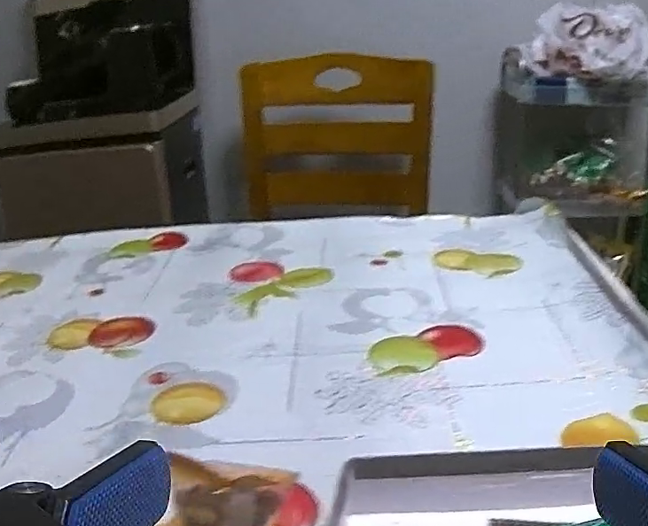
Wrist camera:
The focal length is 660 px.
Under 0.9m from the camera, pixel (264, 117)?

No.

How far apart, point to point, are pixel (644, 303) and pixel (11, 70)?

Roughly 1.74m.

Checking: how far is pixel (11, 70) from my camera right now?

Looks like 1.55m.

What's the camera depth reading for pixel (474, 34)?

1.47m or so.

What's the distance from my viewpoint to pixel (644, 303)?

Roughly 1.52m from the viewpoint.

